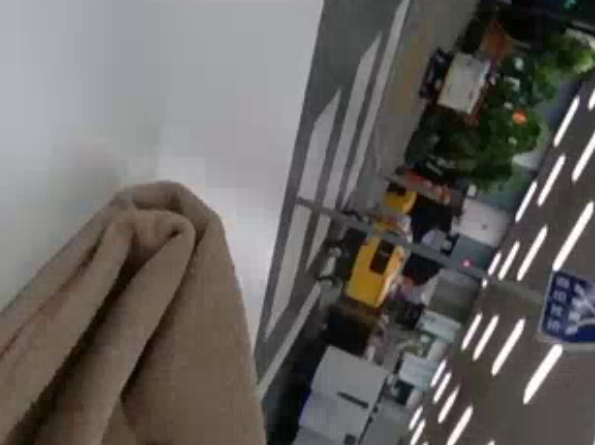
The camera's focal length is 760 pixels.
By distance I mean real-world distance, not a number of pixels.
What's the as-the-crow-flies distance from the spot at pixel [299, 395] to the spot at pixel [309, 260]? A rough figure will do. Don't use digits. Two hundred eighty-two centimetres.
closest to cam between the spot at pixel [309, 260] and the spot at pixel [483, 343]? The spot at pixel [309, 260].
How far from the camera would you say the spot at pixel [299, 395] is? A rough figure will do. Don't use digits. Nine hundred twenty-one centimetres.
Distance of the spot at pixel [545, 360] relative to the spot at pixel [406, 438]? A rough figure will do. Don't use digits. Three hundred two centimetres.
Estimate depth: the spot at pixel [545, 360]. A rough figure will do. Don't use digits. Eight hundred thirty-five centimetres.
